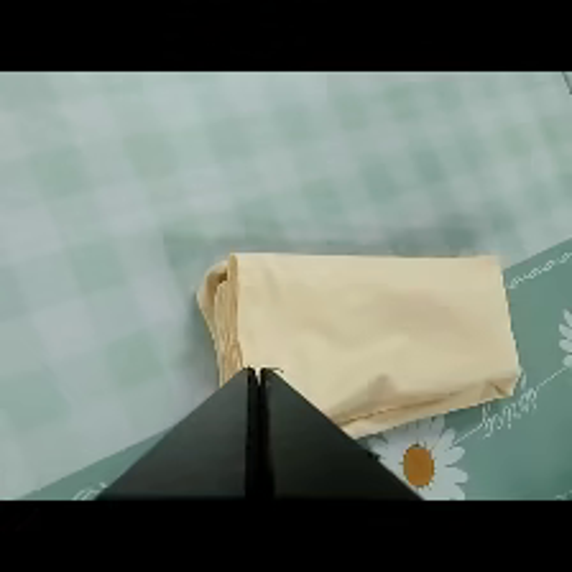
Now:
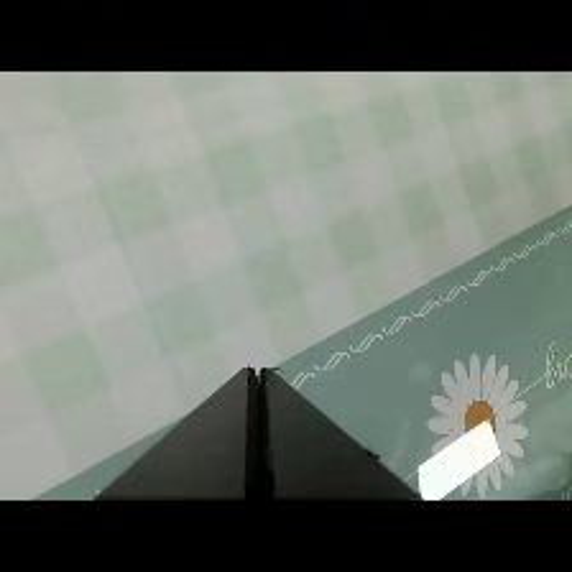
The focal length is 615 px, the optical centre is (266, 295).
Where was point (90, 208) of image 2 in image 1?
[60, 268]
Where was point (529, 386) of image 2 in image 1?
[466, 435]
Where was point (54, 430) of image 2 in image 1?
[21, 452]
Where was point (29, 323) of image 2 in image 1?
[4, 360]
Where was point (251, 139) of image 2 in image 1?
[200, 214]
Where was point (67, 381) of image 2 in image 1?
[34, 410]
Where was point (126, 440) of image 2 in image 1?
[83, 464]
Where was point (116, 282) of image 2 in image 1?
[79, 328]
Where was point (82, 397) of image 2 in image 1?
[47, 424]
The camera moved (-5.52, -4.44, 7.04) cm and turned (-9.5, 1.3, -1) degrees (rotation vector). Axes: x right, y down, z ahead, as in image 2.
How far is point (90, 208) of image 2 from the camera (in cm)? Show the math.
Same point in image 1: (60, 268)
Lens distortion: small
With the camera's turn undone = (60, 268) rotated by (9.5, -1.3, 1) degrees = (41, 160)
Parallax in x = 41 - 90 = -49 px
Pixels from centre = 41 - 266 = -225 px
Depth = (focal length * move right - pixels from centre * move ahead) / parallax = (615 * (-5.52) - (-225) * 7.04) / (-49) = (-3394.8 - (-1584)) / (-49) = -1810.8 / (-49) = 37.0 cm
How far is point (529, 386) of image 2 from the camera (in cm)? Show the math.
Same point in image 1: (466, 435)
Lens distortion: small
With the camera's turn undone = (466, 435) rotated by (9.5, -1.3, 1) degrees = (445, 333)
Parallax in x = 445 - 529 = -84 px
Pixels from centre = 445 - 266 = 179 px
Depth = (focal length * move right - pixels from centre * move ahead) / parallax = (615 * (-5.52) - 179 * 7.04) / (-84) = (-3394.8 - 1260.16) / (-84) = -4654.96 / (-84) = 55.4 cm
